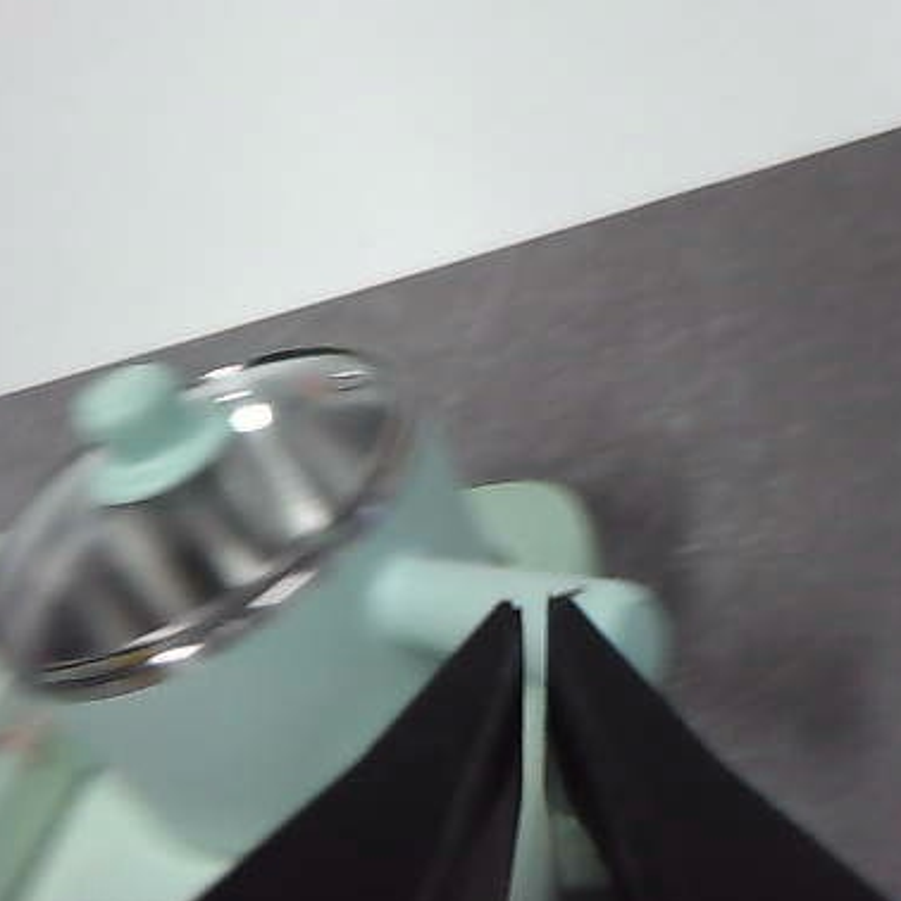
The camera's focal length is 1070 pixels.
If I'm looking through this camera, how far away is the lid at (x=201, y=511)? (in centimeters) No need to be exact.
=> 34 centimeters
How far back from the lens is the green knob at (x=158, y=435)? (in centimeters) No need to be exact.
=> 33 centimeters
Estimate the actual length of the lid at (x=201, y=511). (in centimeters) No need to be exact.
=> 15 centimeters
